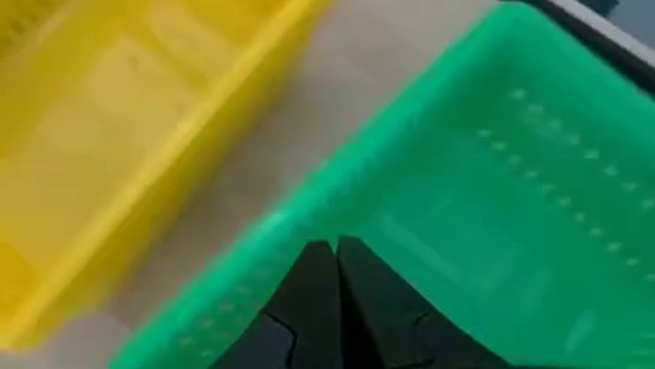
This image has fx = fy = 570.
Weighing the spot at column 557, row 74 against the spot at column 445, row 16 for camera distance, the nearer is the spot at column 557, row 74.
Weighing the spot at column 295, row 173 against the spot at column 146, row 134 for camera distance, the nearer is the spot at column 146, row 134.
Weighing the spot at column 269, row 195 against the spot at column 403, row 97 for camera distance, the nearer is the spot at column 403, row 97.
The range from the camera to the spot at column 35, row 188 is 203 mm.
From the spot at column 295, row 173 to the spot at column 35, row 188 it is 104 mm.
